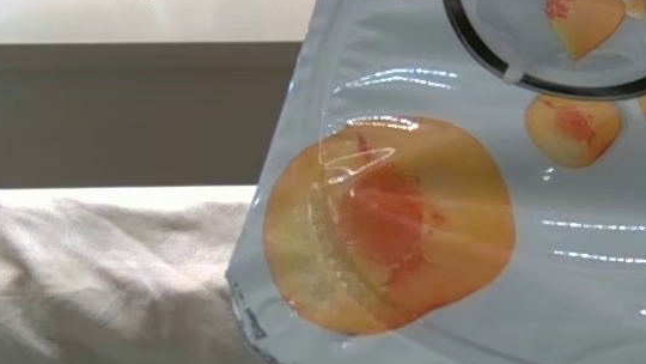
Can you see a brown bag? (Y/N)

N.

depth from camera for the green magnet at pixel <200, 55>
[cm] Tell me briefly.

There isn't a green magnet in this view.

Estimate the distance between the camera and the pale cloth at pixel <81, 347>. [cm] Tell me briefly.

It's roughly 80 centimetres from the lens.

